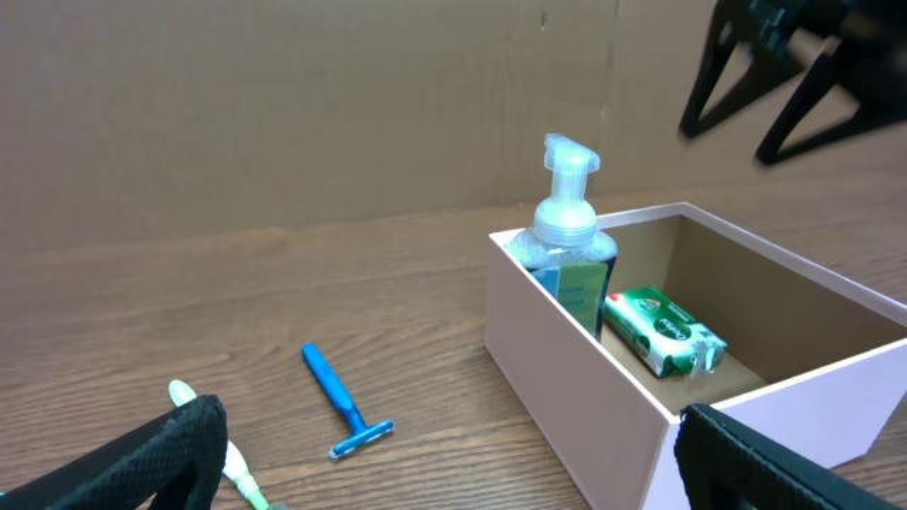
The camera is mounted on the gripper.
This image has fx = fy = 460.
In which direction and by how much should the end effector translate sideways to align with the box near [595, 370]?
right by 70 mm
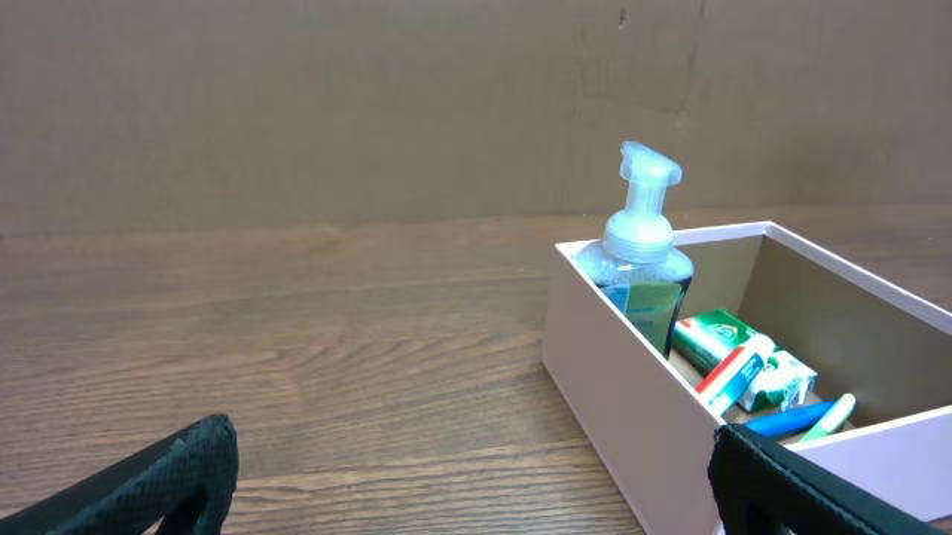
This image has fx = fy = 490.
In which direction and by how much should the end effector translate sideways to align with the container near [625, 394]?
right by 80 mm
